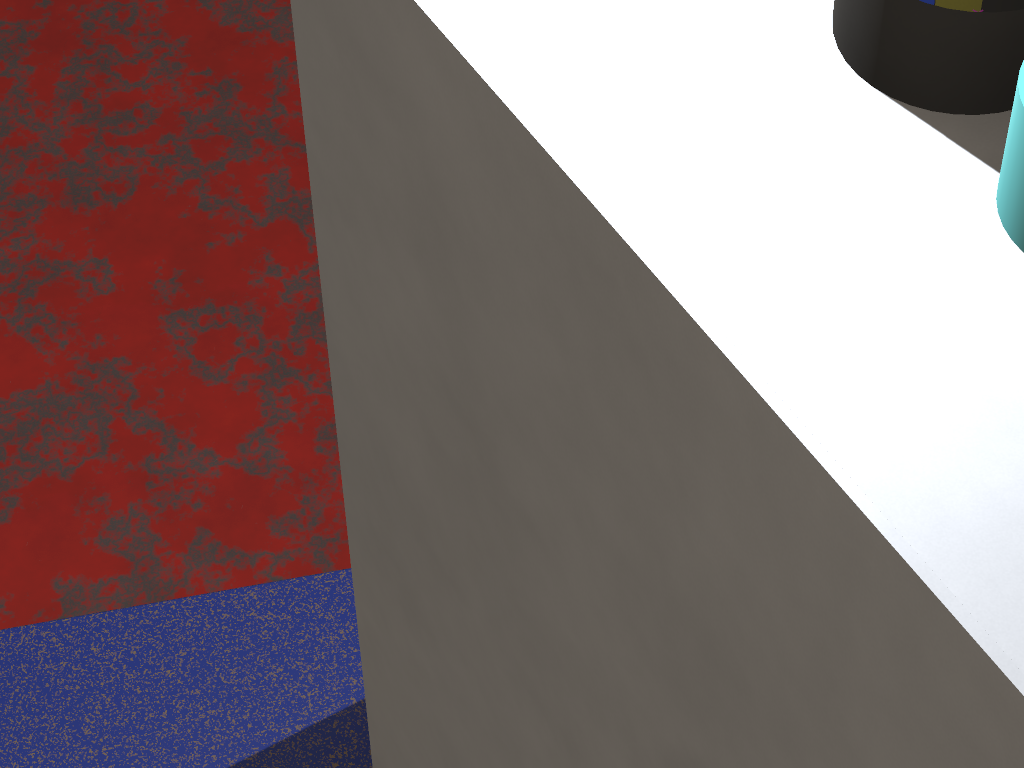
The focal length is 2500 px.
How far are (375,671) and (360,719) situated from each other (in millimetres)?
132

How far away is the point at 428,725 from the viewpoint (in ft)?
3.723

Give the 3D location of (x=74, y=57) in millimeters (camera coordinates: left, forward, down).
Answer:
(453, 2591, -338)

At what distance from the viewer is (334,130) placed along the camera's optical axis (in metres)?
0.897

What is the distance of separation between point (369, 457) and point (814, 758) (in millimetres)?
338

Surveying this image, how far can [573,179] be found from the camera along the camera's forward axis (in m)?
0.723

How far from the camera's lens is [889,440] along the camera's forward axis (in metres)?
0.660

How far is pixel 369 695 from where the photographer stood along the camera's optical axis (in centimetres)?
121.2

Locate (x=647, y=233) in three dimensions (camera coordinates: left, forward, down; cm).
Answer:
(-3.8, 70.9, -4.3)

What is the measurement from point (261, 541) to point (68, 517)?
0.174 meters

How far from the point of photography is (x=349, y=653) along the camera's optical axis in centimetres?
133.3

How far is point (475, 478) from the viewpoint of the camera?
0.921 meters

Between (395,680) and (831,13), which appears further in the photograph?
(395,680)

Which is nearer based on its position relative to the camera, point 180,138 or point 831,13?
point 831,13

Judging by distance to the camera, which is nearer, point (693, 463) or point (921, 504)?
point (921, 504)

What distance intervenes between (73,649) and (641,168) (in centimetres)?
69.9

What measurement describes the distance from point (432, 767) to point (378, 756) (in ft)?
0.308

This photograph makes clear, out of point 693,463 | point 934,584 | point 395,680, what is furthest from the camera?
point 395,680

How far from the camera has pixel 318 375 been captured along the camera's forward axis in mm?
2308

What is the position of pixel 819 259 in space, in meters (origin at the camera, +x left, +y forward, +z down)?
(-0.086, 0.702, -0.035)

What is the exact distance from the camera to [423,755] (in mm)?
1166

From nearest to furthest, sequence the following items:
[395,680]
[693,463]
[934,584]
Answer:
[934,584], [693,463], [395,680]

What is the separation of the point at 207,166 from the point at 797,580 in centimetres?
184.6
